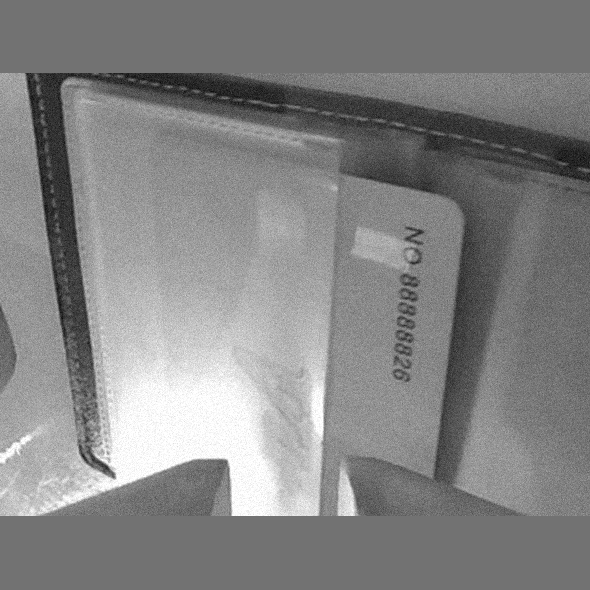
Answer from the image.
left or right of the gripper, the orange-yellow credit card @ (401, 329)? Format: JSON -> {"value": "right"}
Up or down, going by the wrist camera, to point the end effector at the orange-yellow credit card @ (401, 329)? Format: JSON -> {"value": "up"}
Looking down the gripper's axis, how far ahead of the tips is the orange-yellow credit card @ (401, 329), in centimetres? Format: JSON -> {"value_cm": 1.9}
